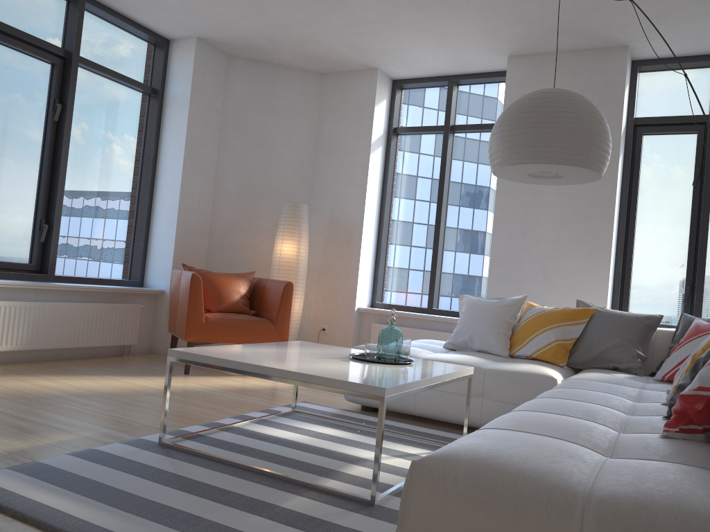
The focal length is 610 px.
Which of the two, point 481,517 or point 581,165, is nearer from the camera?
point 481,517

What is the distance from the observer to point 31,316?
455 centimetres

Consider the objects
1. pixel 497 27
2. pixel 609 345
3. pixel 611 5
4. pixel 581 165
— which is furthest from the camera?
pixel 497 27

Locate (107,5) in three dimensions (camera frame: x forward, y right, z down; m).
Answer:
(5.27, -2.12, -2.24)

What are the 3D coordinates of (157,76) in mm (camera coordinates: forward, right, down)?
(5903, -1894, -1821)

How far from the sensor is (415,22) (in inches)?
198

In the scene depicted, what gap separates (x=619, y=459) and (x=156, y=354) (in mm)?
4786

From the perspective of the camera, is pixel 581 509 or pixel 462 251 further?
pixel 462 251

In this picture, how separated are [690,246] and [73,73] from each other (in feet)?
17.4

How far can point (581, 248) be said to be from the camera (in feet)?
16.8

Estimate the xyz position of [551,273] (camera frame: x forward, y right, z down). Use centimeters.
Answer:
(522, 167, 7)

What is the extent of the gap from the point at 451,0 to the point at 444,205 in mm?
2077

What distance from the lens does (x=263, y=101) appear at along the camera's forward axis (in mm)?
6274

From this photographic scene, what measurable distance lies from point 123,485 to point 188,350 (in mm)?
711

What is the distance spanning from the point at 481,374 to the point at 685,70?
140 inches

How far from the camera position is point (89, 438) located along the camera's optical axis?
2797mm

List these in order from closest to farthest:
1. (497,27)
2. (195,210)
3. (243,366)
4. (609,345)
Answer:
(243,366), (609,345), (497,27), (195,210)

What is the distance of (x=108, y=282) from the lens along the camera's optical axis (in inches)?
217

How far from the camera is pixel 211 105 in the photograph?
6016 millimetres

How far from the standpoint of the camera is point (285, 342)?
3.54m

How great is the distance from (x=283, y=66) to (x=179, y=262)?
2.28 m

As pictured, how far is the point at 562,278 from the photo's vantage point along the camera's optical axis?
204 inches

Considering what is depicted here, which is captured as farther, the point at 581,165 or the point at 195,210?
the point at 195,210
